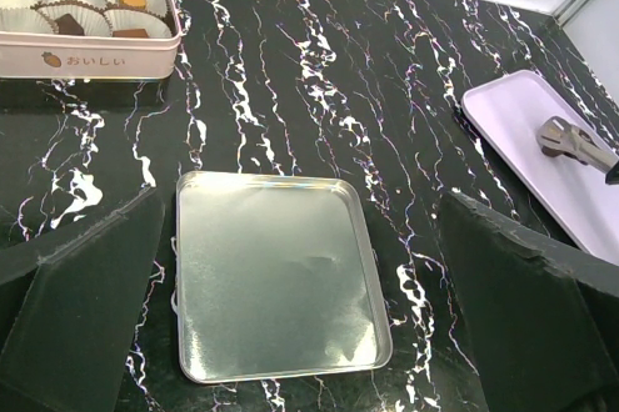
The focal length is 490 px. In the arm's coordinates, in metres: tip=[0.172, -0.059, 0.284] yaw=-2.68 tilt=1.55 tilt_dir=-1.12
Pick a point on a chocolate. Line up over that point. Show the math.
Chocolate: at (68, 25)
Where the gripper would land: (168, 394)
Gap right in the image ≈ -0.160 m
Gap up in the image ≈ 0.311 m
Image right, in the arm's axes = (cos(yaw), sin(yaw)) = (cos(-2.68), sin(-2.68)) = (-0.895, -0.445)
Image up, in the arm's axes = (-sin(yaw), cos(yaw)) = (0.445, -0.895)
Move = gap right × image right + gap up × image up = -0.160 × (-0.895, -0.445) + 0.311 × (0.445, -0.895) = (0.282, -0.207) m
Target = tip + move = (0.172, -0.059) + (0.282, -0.207) = (0.454, -0.266) m
Distance to move = √(0.282² + (-0.207)²) = 0.350 m
Lined up before the move (within 0.02 m)? 0.350 ≥ 0.02, so no
